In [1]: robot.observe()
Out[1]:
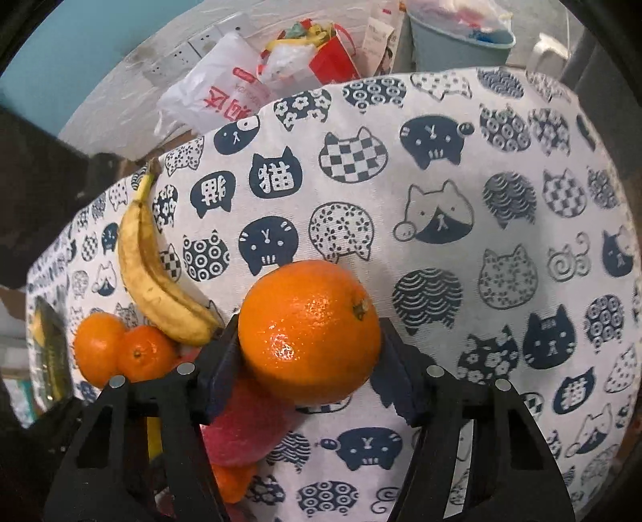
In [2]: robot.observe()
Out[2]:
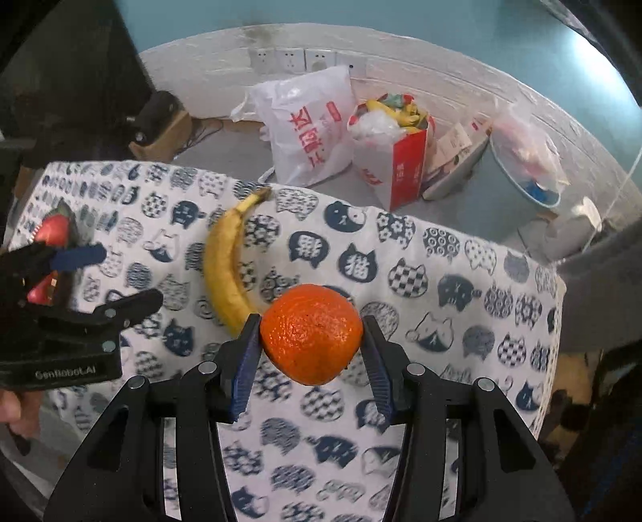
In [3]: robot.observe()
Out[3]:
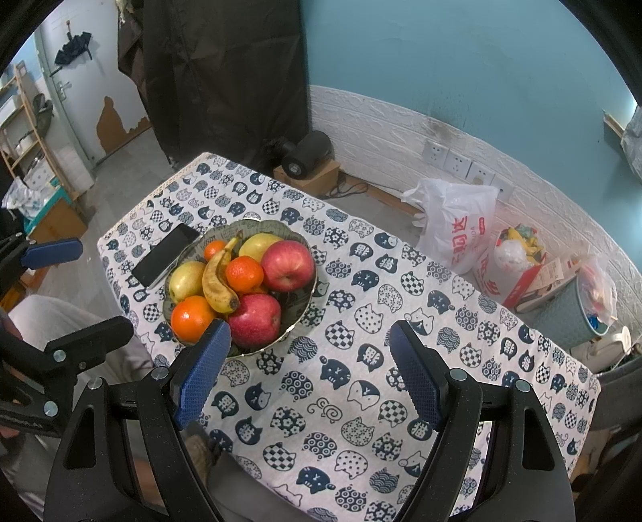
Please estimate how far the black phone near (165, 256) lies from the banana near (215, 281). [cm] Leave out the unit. 21.5
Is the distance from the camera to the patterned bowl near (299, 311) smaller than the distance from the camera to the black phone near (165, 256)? Yes.
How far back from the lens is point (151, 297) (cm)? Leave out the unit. 37.4
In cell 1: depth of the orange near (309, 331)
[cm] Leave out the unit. 8.4
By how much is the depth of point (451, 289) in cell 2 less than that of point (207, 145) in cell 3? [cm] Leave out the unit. 48.7
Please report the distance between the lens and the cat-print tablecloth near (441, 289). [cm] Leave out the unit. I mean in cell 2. 20.9
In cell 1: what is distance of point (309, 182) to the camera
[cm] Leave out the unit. 14.2
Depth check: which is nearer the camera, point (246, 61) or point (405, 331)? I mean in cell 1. point (405, 331)
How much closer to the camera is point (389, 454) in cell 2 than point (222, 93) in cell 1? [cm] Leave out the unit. 27.9
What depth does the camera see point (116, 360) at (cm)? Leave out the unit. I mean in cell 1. 13.1
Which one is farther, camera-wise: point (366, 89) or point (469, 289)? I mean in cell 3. point (366, 89)
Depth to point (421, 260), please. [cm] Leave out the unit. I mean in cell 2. 21.5
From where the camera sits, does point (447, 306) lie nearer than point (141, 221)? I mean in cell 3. Yes.
